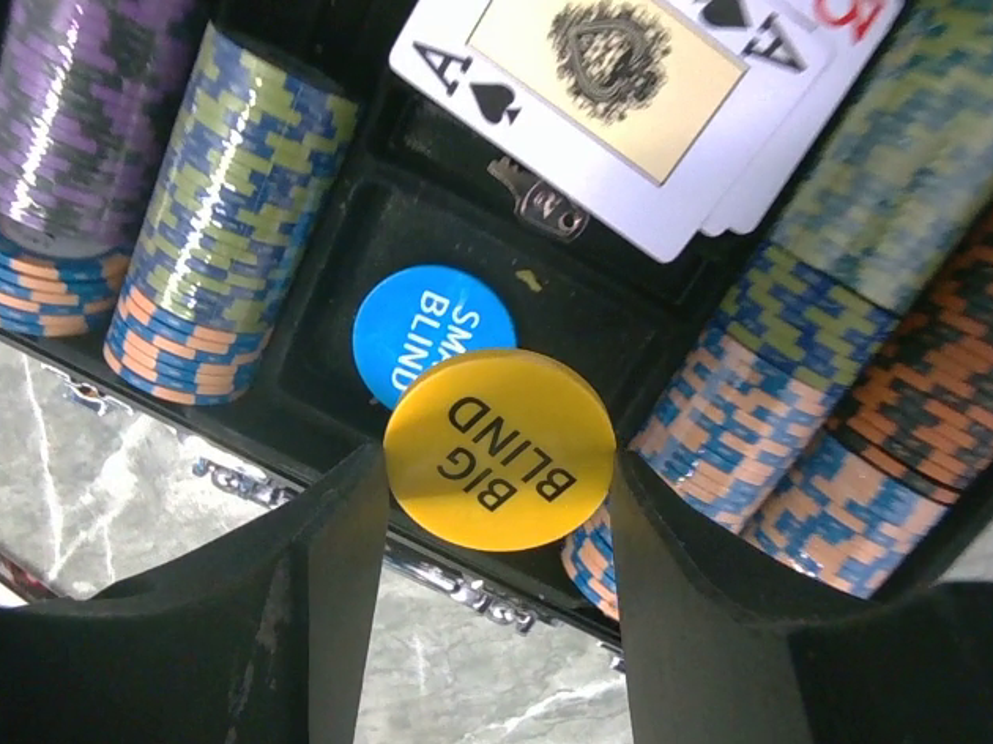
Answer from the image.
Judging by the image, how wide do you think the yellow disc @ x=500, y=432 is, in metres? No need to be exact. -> 0.05 m.
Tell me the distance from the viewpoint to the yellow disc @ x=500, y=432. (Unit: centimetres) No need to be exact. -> 14 cm.
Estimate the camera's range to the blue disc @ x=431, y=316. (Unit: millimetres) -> 202 mm.
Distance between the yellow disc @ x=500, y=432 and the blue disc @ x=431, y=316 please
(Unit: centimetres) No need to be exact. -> 7 cm.
